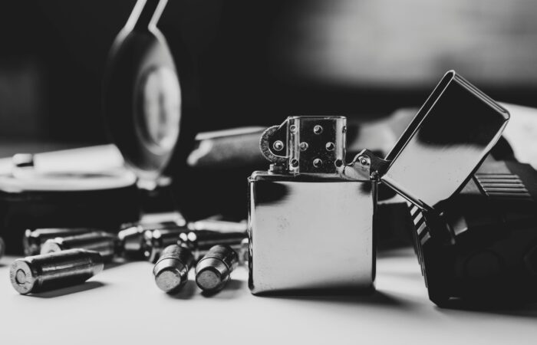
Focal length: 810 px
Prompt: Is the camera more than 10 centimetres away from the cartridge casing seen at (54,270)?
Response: Yes

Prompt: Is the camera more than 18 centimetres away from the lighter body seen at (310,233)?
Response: Yes

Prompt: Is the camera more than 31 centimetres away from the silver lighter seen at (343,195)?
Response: No

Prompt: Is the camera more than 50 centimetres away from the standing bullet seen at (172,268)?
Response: No

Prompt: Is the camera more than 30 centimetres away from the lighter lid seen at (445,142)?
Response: No

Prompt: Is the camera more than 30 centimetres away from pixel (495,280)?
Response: No

